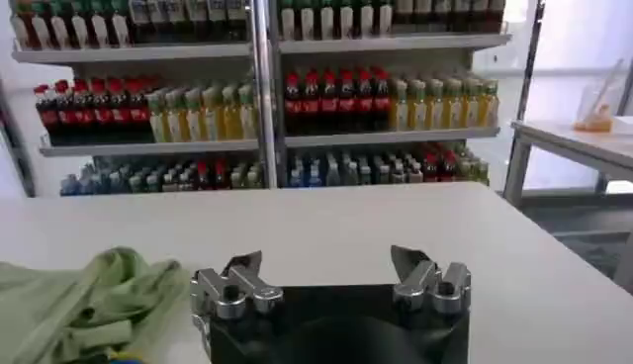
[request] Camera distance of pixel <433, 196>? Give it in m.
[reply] about 0.611 m
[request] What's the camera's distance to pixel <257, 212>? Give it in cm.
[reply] about 56.6 cm
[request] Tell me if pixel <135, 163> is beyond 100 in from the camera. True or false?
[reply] false
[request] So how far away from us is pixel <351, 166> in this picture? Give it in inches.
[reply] about 54.9 in
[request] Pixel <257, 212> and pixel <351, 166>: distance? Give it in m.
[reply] about 0.872 m
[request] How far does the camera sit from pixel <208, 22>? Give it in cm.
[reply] about 124.1 cm
